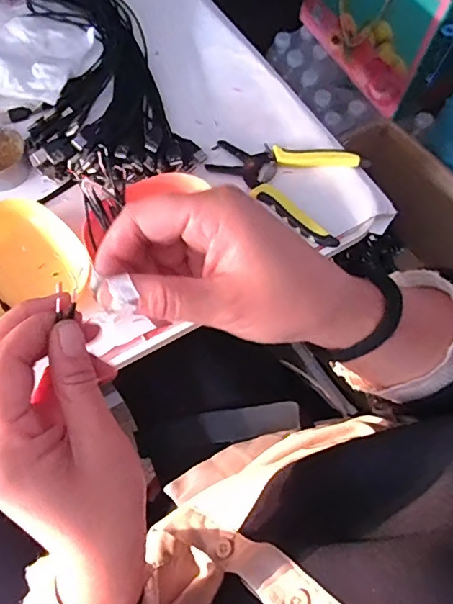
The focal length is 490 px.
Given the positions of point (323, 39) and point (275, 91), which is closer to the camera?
point (275, 91)

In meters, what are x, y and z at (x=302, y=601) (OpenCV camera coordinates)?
(0.035, 0.142, 0.231)

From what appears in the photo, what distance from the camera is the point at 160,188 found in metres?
0.492

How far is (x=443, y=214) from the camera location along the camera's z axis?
80.1 centimetres

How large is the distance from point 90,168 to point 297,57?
0.709 meters

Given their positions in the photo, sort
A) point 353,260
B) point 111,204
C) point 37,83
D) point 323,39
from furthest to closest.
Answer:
point 323,39 → point 353,260 → point 37,83 → point 111,204

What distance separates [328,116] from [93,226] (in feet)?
2.185

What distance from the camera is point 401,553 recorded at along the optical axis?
22.3cm

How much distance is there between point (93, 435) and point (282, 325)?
10.2cm

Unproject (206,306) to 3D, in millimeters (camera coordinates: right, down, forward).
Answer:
(-10, 2, 227)

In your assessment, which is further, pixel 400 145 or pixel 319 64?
pixel 319 64

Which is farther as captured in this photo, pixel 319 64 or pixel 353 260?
pixel 319 64

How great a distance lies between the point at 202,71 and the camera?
595 mm

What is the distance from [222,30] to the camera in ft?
2.043

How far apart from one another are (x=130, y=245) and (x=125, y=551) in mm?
143

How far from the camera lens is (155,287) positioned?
22.2 cm

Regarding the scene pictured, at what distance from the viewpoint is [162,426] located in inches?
21.33

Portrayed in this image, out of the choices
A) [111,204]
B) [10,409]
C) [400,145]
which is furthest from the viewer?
[400,145]

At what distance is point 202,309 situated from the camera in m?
0.227

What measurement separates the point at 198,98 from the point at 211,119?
3.4cm

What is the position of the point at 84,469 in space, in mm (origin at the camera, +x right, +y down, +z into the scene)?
(-62, 73, 208)

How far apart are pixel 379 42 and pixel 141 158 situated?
593 millimetres

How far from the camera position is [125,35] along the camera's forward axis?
1.917ft
